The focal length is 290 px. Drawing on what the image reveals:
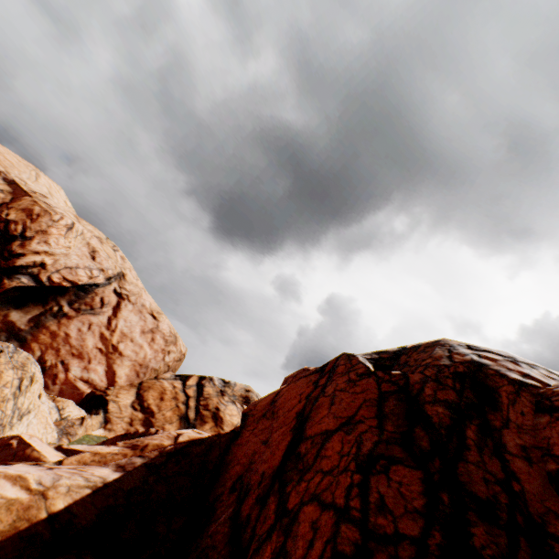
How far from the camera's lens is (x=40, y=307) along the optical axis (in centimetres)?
3178

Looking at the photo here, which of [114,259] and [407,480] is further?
[114,259]

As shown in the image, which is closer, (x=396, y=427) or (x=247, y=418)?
(x=396, y=427)

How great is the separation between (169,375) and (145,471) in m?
31.3

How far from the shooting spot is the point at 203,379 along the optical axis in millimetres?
40193

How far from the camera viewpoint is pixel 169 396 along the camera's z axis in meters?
35.6

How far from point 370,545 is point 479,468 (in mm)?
3502

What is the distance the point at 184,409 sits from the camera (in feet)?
113

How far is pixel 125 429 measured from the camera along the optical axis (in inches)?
1189

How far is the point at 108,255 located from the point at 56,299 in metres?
8.02

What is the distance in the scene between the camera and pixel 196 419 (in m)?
33.7

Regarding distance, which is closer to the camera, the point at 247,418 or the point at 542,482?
the point at 542,482

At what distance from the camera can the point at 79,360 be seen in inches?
1292

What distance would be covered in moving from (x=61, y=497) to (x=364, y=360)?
446 inches

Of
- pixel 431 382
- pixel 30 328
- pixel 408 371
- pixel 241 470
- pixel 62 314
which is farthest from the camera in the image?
pixel 62 314

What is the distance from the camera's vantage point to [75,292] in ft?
113

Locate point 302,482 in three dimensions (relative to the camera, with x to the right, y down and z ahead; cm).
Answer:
(63, 560, 806)

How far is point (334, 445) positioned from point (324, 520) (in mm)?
2134

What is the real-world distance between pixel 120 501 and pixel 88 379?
28922 millimetres

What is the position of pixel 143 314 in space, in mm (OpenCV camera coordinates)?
(-18509, 4768, 39480)

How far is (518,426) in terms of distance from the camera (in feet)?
26.6

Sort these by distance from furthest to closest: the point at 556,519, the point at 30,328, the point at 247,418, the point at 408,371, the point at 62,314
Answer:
the point at 62,314, the point at 30,328, the point at 247,418, the point at 408,371, the point at 556,519

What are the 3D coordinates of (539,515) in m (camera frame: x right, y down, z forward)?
(5.68, 5.17, 6.46)
